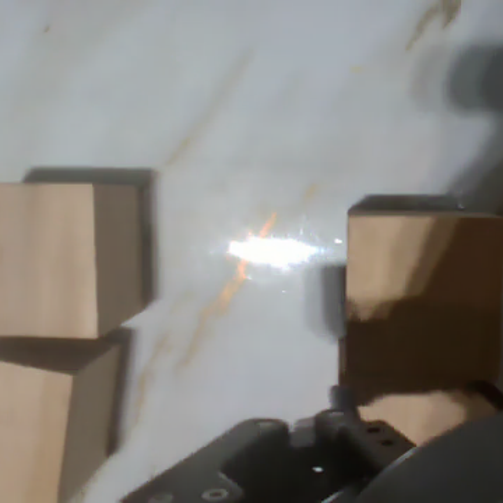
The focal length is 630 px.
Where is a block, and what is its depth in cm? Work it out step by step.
Pixel: (44, 236)
Endpoints: (46, 185), (46, 336)
Size in pixels = 336 − 185 = 151 px
True size ≈ 5.9 cm
Distance from the camera = focal length × true size ÷ size in pixels = 630 × 5.9 ÷ 151 = 24.6 cm
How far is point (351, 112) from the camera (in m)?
0.29
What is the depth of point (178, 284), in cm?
30.3
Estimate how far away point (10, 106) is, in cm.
29.8
